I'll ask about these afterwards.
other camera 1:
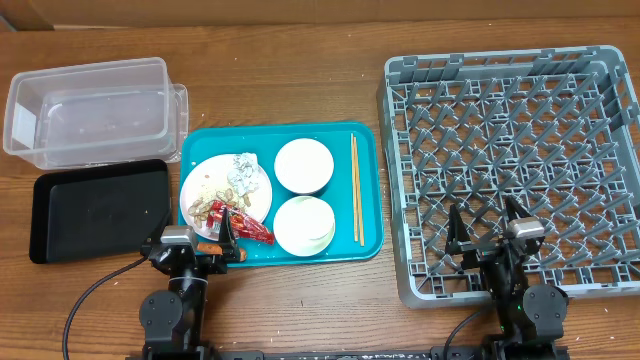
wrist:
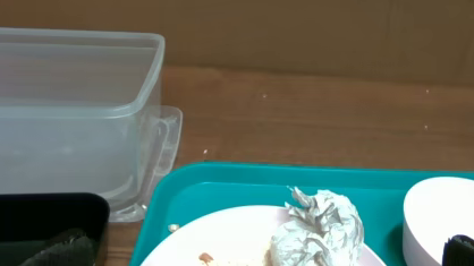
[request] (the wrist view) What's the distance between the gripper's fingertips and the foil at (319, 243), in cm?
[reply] About 16.1 cm straight-line.
